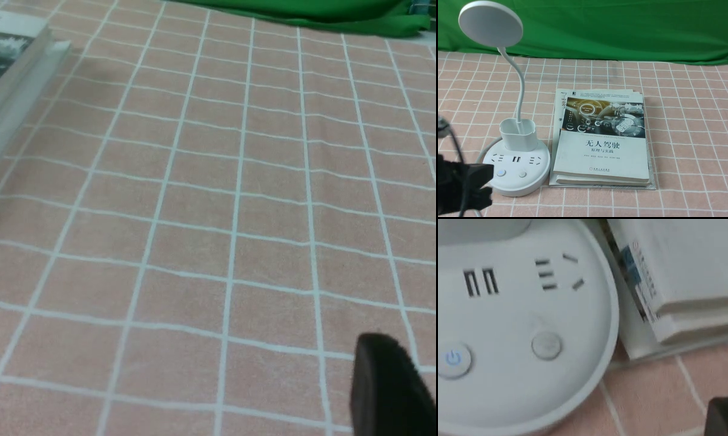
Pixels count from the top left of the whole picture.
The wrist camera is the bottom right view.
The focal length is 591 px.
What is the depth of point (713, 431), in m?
0.112
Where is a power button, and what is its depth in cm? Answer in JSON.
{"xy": [452, 359], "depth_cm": 24.4}
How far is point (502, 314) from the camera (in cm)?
26.1
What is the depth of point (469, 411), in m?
0.239
